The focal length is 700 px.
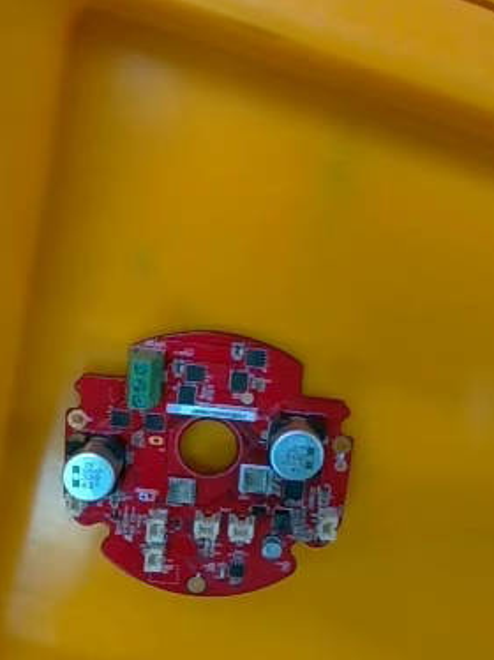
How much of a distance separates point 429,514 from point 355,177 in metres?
0.117

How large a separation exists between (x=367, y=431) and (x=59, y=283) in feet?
0.352

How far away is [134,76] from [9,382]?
0.324 feet

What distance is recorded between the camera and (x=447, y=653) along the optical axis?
0.838ft

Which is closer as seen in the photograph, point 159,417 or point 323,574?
point 159,417

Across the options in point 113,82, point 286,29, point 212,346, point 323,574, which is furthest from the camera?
point 323,574

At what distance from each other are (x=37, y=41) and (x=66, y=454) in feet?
0.391

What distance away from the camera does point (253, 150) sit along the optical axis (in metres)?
0.196

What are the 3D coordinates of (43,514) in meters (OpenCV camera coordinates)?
(-0.072, 0.065, 0.240)

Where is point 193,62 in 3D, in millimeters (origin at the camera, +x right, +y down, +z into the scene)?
(-14, -70, 189)

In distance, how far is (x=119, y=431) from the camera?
21.8cm

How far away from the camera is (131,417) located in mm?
217

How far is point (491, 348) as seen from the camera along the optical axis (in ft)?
0.697

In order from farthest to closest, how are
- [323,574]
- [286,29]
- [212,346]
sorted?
1. [323,574]
2. [212,346]
3. [286,29]

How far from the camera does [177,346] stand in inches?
8.39

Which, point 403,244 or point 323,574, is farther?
point 323,574

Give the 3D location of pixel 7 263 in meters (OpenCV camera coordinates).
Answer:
(-0.066, -0.018, 0.194)

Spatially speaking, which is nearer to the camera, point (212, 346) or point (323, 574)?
point (212, 346)

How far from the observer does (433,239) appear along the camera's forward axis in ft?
0.662

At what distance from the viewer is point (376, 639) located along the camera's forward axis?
0.835 feet

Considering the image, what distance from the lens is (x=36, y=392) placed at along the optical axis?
8.79 inches

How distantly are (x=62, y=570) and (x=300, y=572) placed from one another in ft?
0.287

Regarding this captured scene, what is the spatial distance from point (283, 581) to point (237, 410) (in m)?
0.075
